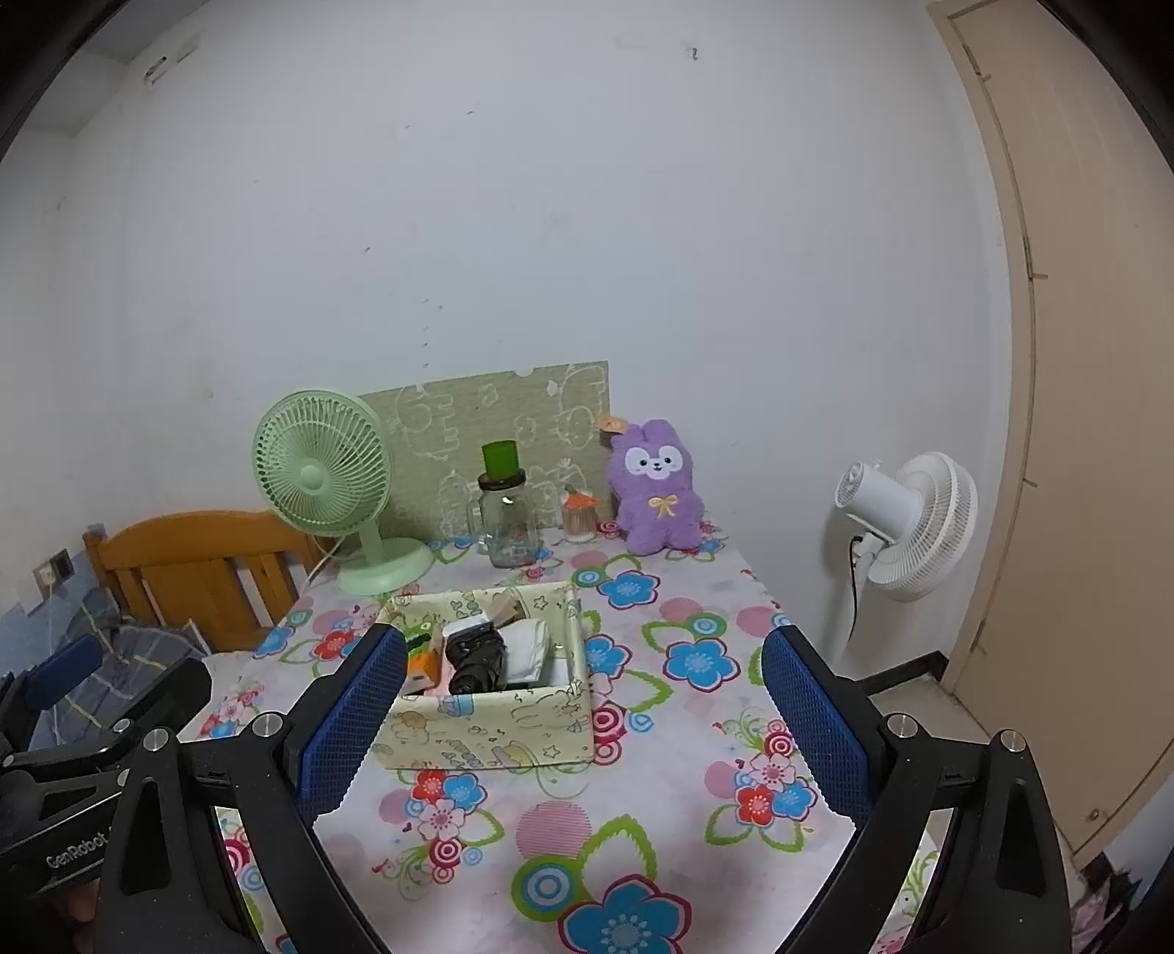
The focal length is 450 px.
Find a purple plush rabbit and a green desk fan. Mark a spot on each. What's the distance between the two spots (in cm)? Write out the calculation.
Purple plush rabbit: pixel (659, 485), depth ~ 67.4 cm
Green desk fan: pixel (331, 485), depth ~ 52.7 cm
Gap in the image plane ~ 44.3 cm
Depth gap = 67.4 - 52.7 = 14.7 cm
Distance = sqrt(gap in the image plane**2 + depth gap**2) = sqrt(44.3**2 + 14.7**2) = 46.7 cm
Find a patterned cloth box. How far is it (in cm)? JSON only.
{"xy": [500, 723], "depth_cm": 30.7}
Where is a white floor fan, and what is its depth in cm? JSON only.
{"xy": [910, 522], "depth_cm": 64.4}
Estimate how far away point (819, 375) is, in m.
0.750
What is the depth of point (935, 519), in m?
0.590
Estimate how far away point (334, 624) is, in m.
0.555
